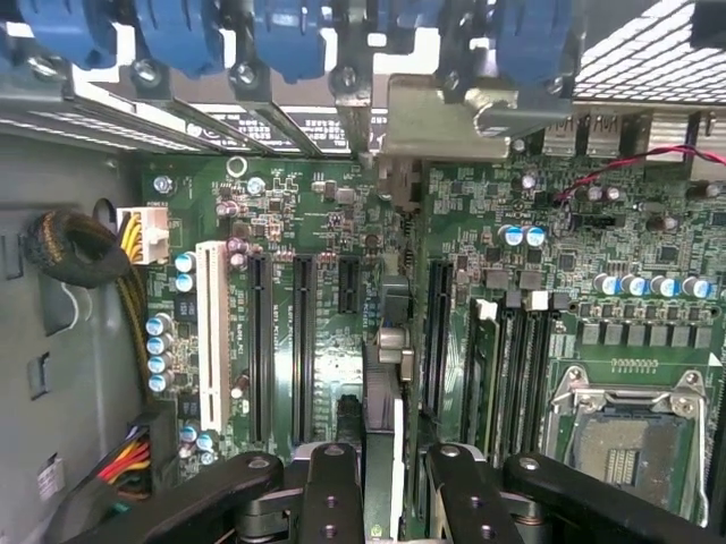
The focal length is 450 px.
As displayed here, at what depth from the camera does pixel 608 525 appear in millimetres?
80

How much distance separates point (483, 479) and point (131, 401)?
0.578 feet

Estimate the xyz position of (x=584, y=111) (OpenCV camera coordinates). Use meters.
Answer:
(0.085, -0.063, 0.169)

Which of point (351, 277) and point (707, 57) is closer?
point (707, 57)

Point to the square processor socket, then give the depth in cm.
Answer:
(625,436), 21.3 cm

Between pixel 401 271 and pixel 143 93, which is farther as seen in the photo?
pixel 401 271

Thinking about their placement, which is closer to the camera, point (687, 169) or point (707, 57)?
point (707, 57)

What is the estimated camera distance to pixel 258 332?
0.207m

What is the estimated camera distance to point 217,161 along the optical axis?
0.646 ft

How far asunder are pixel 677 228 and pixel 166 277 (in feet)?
0.768

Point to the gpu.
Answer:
(386, 385)

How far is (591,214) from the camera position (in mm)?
197

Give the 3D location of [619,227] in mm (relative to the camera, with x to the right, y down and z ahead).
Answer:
(115, -22, 198)

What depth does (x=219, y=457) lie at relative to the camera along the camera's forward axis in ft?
0.720

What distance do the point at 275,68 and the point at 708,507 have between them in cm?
27.7

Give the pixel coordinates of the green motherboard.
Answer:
[305,215]

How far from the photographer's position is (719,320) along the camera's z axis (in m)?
0.206

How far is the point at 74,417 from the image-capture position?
17.0 cm

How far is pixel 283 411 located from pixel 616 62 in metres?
0.188

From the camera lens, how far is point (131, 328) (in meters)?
0.205
